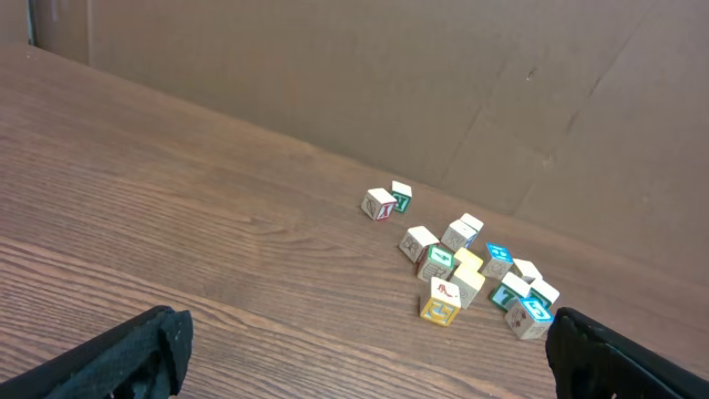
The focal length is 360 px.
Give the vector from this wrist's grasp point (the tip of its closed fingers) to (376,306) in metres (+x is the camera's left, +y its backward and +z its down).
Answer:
(-0.020, -0.250, 0.068)

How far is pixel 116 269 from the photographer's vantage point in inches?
11.12

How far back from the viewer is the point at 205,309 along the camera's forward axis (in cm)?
28.0

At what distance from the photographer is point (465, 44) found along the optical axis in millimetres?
532

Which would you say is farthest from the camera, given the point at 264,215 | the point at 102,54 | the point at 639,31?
the point at 102,54

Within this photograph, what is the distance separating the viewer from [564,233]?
66.2cm

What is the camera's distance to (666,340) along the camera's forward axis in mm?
469

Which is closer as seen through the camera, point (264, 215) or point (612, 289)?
point (264, 215)

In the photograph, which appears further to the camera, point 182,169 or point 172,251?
point 182,169

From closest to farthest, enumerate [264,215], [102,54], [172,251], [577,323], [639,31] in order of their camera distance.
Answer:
1. [577,323]
2. [172,251]
3. [264,215]
4. [639,31]
5. [102,54]

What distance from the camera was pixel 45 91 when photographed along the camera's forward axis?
470mm

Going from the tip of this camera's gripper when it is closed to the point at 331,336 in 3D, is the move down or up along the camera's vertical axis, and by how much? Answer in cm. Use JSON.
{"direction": "down", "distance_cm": 7.9}

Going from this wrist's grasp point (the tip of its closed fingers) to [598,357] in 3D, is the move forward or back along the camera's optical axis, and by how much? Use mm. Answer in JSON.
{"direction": "back", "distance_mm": 21}

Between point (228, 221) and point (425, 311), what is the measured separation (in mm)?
221

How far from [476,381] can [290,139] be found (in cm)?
44.8

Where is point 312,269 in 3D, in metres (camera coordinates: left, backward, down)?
(0.043, -0.358, 0.069)

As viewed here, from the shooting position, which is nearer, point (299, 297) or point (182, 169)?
point (299, 297)

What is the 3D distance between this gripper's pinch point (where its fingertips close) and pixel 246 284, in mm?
242

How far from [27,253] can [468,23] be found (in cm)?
56.4

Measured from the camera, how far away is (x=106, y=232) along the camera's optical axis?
310mm

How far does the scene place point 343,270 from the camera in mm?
374

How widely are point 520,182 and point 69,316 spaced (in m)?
0.624

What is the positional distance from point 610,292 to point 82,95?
2.658ft

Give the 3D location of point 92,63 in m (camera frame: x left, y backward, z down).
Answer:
(0.453, -0.612, -0.235)

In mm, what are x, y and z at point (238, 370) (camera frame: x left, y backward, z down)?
(81, -249, 118)

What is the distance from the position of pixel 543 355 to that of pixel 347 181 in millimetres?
331

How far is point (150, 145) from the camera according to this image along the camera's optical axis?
0.445 meters
